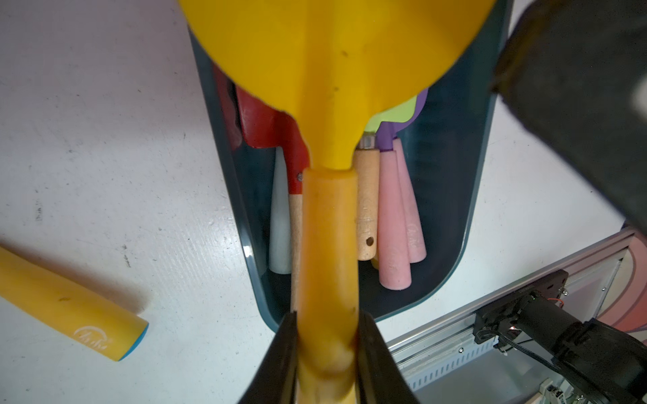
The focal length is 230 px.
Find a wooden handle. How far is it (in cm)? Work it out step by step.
Position in the image: (365, 157)
Opposite edges: (366, 149), (366, 260)
Size in the image = 260 - 149 = 111 px
Real size ~ 7.7 cm
Distance = focal length * real size / size in the image = 230 * 7.7 / 111 = 16.0 cm
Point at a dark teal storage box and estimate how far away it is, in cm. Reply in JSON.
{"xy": [445, 138], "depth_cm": 17.9}
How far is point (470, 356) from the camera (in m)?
0.389
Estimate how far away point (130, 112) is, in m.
0.137
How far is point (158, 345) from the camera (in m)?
0.197
